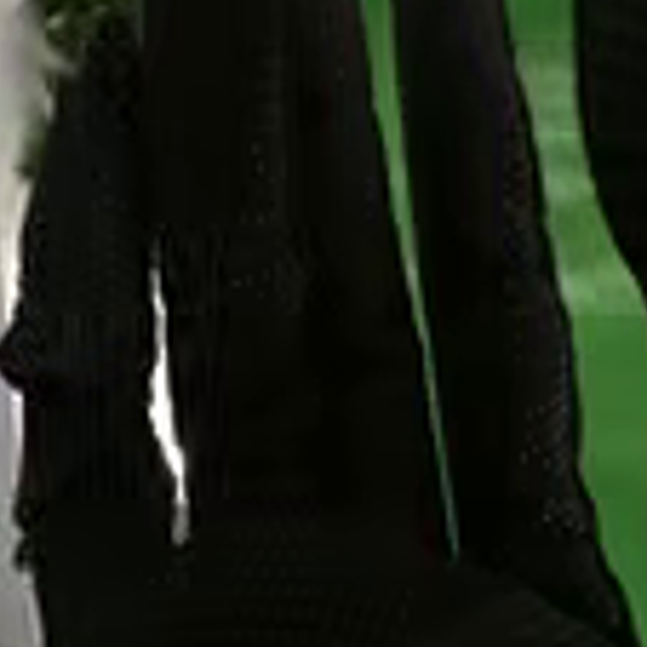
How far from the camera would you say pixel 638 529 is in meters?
1.223

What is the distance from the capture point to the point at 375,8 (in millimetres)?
1199

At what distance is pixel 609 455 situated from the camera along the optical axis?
1.216m

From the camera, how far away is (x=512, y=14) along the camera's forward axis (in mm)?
1138

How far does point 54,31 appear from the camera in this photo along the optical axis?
2.783 m

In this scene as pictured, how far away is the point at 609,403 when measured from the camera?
1.201m
